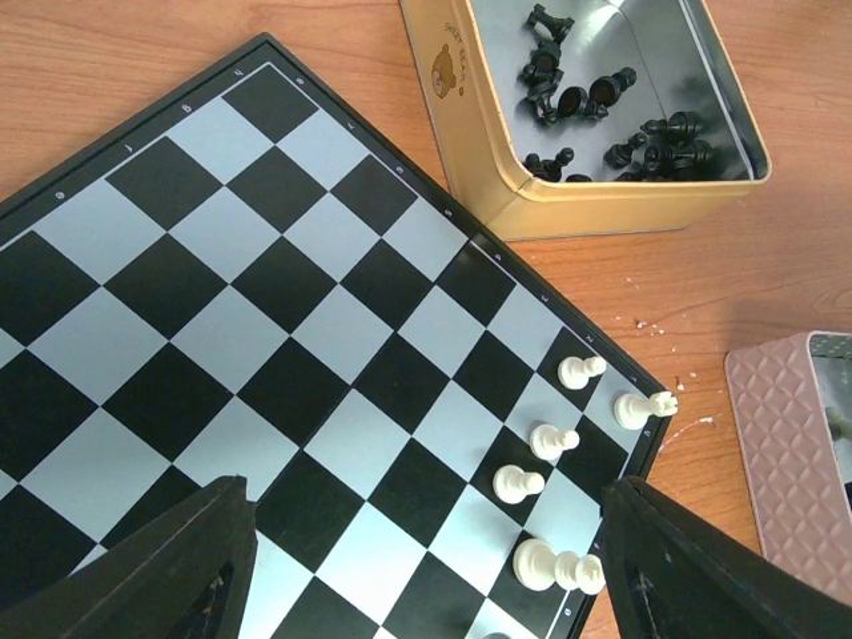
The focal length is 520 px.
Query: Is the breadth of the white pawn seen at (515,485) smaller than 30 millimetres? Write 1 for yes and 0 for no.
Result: 1
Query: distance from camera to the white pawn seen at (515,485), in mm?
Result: roughly 215 millimetres
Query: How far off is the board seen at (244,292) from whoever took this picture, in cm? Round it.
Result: roughly 21 centimetres
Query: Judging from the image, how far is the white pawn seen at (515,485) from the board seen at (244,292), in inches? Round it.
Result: roughly 5 inches
